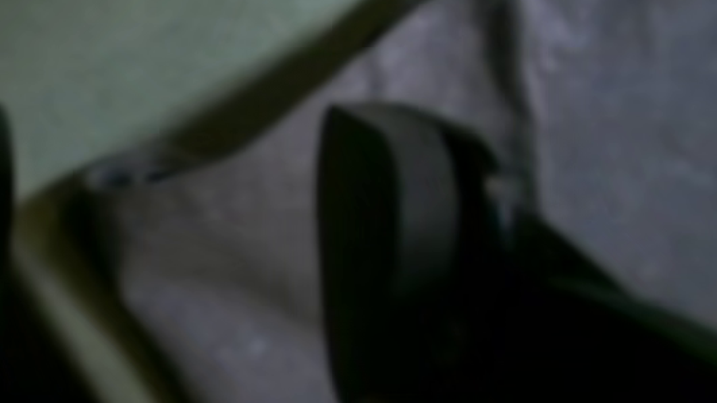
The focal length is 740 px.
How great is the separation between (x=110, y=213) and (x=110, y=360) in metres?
0.034

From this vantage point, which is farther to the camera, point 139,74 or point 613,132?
point 613,132

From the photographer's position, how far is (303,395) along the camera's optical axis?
0.184 metres

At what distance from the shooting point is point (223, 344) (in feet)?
0.566

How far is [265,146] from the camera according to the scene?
0.180 metres

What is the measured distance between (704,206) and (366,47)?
0.122 metres

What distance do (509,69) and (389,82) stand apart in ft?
0.121

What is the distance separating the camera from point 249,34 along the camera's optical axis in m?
0.177

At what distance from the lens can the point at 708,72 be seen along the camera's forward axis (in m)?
0.251

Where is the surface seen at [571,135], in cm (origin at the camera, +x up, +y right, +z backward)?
(1.9, 5.7, -22.5)

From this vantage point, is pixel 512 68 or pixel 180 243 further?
pixel 512 68

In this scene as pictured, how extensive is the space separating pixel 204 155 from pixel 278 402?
0.063 metres

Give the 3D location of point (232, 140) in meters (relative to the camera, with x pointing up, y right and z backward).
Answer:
(0.015, -0.030, -0.176)

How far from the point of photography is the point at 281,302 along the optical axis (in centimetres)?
18.2

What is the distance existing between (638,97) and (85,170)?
161 mm

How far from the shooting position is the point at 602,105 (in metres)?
0.231

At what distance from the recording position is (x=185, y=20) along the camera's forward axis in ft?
0.554

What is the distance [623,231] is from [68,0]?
0.555 ft

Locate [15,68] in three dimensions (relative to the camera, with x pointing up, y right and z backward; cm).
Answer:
(3.0, -7.5, -14.9)

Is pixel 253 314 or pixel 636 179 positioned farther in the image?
pixel 636 179

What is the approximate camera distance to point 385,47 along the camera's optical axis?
0.642ft
